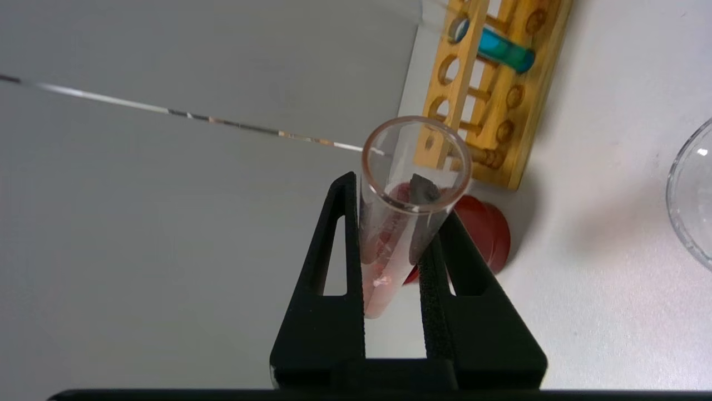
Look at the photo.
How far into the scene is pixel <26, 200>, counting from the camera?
0.342 metres
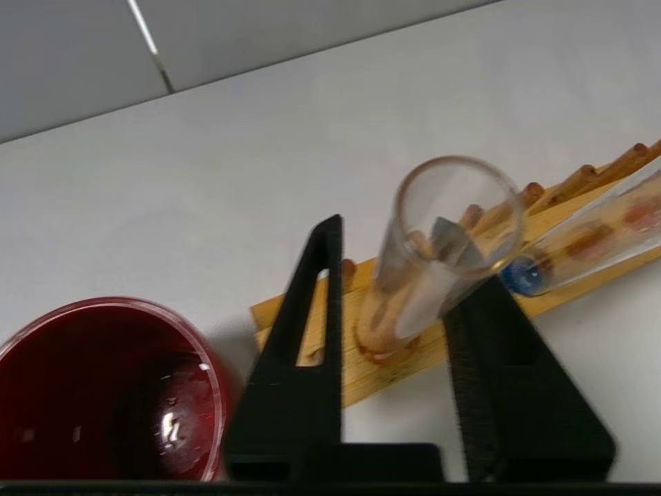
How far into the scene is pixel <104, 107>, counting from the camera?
0.287 metres
